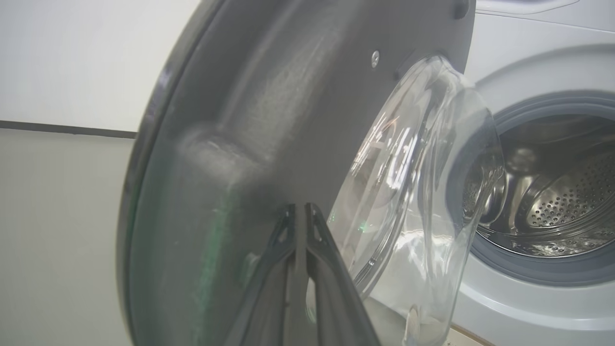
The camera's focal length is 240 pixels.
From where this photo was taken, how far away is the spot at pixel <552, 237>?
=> About 0.407 metres.
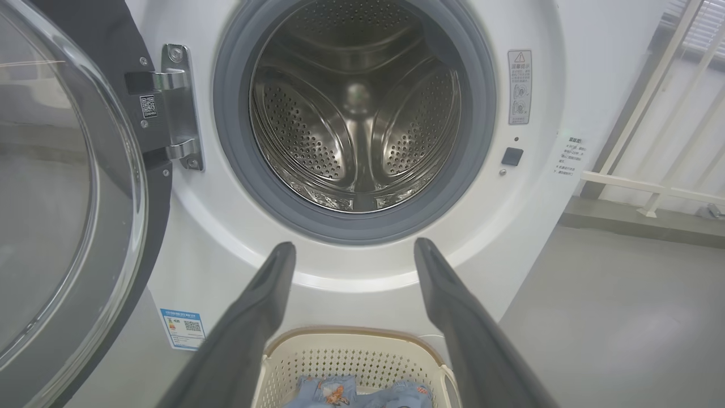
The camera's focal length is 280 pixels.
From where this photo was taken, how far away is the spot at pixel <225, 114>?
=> About 0.322 metres.
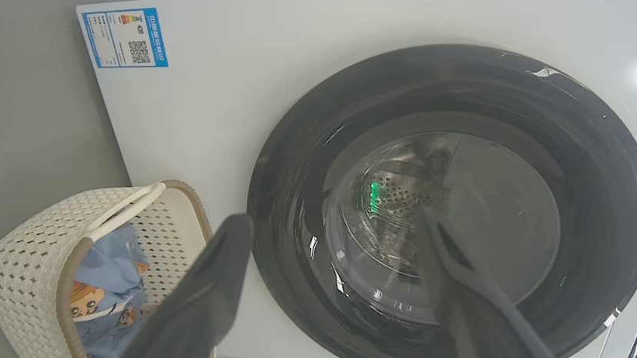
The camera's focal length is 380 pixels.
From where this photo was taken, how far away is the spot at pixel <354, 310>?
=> About 0.557 metres.
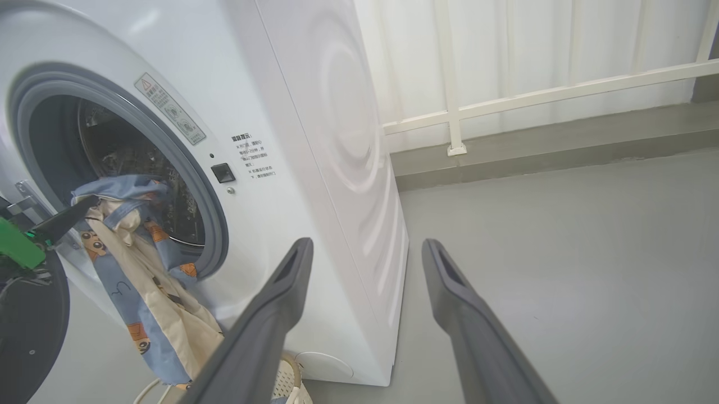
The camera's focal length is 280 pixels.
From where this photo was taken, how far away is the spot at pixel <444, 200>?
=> About 1.002 metres.
